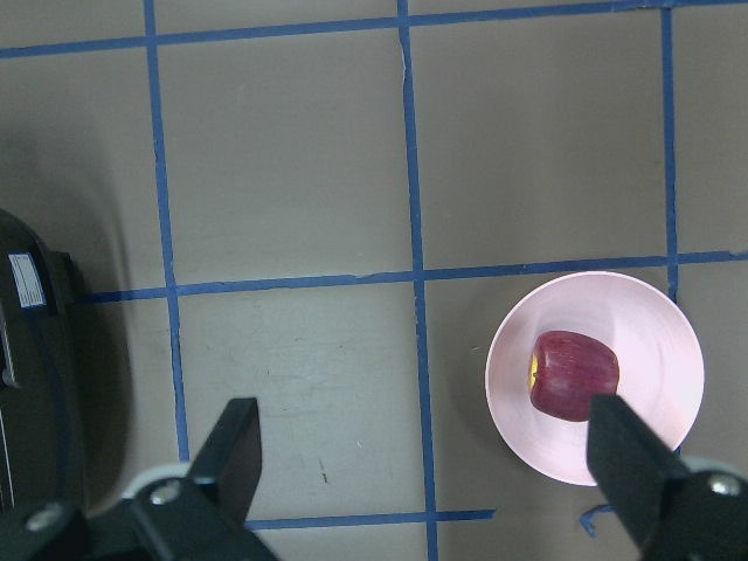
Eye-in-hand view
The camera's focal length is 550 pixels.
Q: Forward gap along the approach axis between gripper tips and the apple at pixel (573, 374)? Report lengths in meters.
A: The apple at pixel (573, 374): 0.278 m.
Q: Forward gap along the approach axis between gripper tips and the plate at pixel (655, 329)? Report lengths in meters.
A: The plate at pixel (655, 329): 0.349 m.
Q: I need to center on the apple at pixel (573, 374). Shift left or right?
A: I'm going with right.
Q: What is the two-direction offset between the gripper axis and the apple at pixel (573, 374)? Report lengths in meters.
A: The in-plane displacement from the gripper axis to the apple at pixel (573, 374) amounts to 0.138 m to the right and 0.099 m down.
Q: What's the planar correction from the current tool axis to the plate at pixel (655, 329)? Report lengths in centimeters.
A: Move the gripper 23.5 cm to the right and 8.1 cm down.
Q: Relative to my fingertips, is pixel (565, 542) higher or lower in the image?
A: Pixel (565, 542) is lower in the image.
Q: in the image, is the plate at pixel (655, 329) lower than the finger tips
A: No.
